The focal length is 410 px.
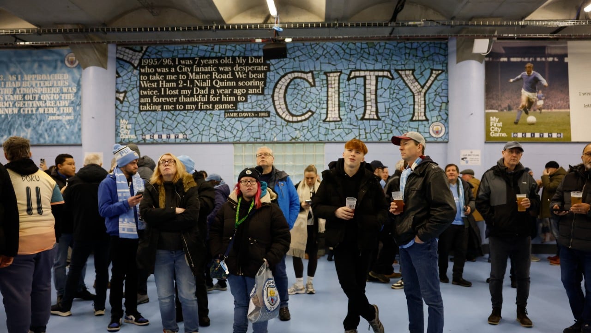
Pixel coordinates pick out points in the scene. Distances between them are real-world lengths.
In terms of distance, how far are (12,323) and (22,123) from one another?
7.09 metres

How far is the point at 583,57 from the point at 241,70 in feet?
22.6

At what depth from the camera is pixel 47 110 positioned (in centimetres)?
855

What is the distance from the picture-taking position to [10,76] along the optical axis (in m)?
8.66

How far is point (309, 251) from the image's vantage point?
509cm

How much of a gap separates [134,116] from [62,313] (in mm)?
5163

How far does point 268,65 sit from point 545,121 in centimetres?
564

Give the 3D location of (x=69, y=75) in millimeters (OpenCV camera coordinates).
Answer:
(-4768, -1914, 8555)

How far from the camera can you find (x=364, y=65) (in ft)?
27.3

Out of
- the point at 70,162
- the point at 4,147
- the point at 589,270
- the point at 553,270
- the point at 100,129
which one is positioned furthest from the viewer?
the point at 100,129

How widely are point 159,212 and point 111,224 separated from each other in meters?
0.89

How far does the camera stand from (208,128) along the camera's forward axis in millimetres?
8438

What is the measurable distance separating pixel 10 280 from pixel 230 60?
641cm

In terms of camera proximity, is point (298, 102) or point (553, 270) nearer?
point (553, 270)

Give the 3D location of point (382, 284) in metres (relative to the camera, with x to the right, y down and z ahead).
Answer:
(1.17, 1.59, 5.49)

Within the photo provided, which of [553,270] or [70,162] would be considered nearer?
[70,162]

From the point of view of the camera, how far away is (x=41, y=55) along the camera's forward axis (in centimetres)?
862

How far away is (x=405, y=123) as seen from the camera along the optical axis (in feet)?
27.2

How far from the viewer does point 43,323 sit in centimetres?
325

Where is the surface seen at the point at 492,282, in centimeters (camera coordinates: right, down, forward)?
(191, 112, 391)

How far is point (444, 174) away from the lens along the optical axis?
289 cm

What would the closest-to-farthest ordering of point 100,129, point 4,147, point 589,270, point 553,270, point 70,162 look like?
point 4,147 → point 589,270 → point 70,162 → point 553,270 → point 100,129
